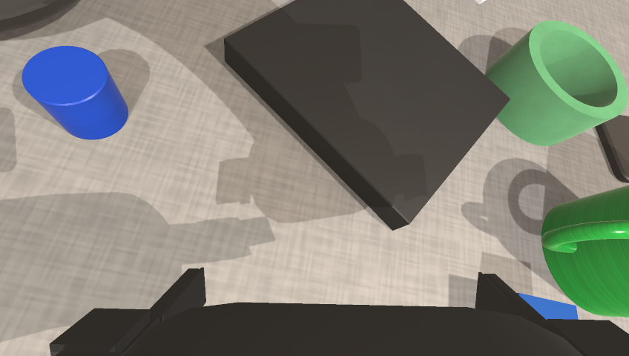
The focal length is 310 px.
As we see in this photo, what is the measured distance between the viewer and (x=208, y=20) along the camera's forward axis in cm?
23.5

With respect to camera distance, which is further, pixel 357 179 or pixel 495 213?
pixel 495 213

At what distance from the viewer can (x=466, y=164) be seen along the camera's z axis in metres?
0.249

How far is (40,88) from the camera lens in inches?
5.92

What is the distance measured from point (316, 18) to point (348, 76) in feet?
0.176

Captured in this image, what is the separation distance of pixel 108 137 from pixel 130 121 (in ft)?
0.053

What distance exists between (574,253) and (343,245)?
164 mm

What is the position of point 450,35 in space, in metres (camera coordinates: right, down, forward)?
(0.132, -0.138, 0.300)

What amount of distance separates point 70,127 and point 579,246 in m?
0.328

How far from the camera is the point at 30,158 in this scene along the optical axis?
173mm

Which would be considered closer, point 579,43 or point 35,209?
point 35,209

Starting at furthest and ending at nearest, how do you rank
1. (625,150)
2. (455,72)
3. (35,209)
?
(625,150)
(455,72)
(35,209)

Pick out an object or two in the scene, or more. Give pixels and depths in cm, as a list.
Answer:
- cylinder [76, 91]: 15.4 cm
- box [369, 95]: 21.8 cm

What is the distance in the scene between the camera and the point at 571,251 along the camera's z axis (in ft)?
0.708

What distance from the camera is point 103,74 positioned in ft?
0.527

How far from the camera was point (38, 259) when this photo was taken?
158 millimetres

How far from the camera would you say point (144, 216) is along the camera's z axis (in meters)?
0.177

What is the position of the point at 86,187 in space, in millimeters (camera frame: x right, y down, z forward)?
(-129, 5, 175)
